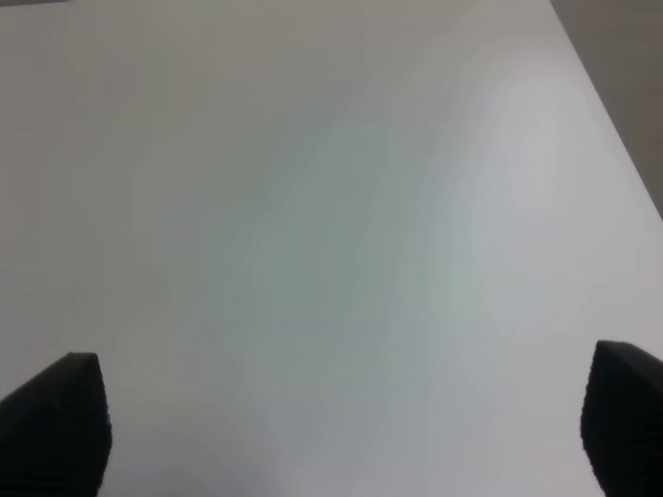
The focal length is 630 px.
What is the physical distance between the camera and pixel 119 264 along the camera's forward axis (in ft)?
1.240

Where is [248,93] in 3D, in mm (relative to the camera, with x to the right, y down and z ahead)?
(-65, -119, 483)

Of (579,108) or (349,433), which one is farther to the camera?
(579,108)

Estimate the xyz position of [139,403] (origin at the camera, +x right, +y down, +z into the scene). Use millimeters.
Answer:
(-99, 79, 324)

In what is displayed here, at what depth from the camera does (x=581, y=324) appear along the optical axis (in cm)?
37.1

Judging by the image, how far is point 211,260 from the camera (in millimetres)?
383

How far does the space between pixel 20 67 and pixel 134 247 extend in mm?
208

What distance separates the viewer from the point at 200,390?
0.330 m

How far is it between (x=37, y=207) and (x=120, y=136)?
7.9 cm

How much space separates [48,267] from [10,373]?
69 mm

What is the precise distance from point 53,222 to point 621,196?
37.4cm

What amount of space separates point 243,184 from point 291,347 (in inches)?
5.04

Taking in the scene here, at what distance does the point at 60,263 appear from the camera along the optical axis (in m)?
0.376

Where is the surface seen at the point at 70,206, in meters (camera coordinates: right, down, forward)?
(-0.167, -0.027, 0.404)

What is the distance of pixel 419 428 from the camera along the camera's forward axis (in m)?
0.326

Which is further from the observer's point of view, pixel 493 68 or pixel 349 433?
pixel 493 68

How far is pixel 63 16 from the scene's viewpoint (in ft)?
1.749

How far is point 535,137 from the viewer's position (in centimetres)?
47.0

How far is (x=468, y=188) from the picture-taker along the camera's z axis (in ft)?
1.424

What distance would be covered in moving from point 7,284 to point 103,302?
57 mm
